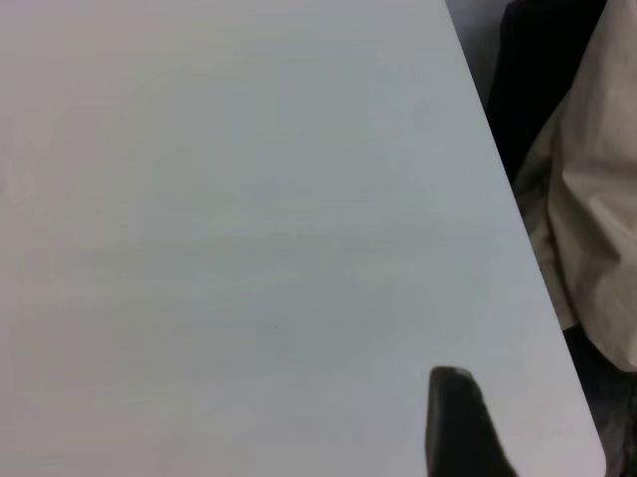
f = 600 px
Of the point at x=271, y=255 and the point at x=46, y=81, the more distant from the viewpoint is the point at x=46, y=81.
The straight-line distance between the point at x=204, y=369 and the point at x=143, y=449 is 0.074 m.
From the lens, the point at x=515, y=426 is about 0.478 m away.
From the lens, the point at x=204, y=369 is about 0.489 m away.
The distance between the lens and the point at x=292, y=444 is 0.462 m.
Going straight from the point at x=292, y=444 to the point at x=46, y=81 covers 0.455 m.
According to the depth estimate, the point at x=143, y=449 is 0.455 m from the camera.
